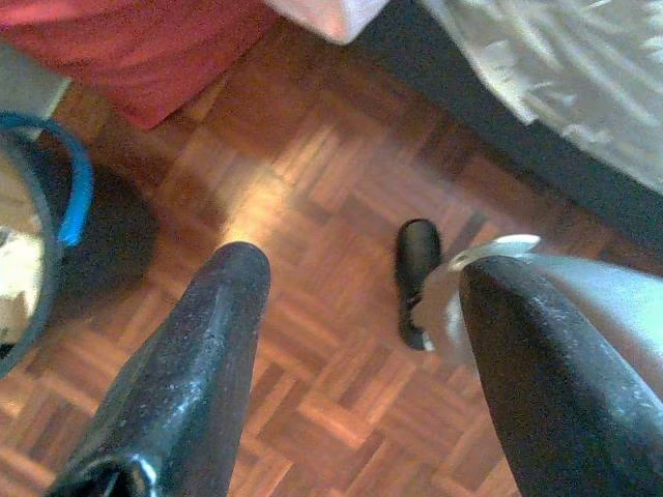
[request] Estimate the depth separation of the parquet floor at <300, 207> relative to pixel <147, 352>. Give it in centimetres. Number only.
[reply] 59
[request] Distance of pixel <182, 42> from the lens? Give it in centimetres. Number only.
[reply] 49
[request] camera to pixel <262, 79> distance pls
Give it in centimetres. Number only.
[reply] 63
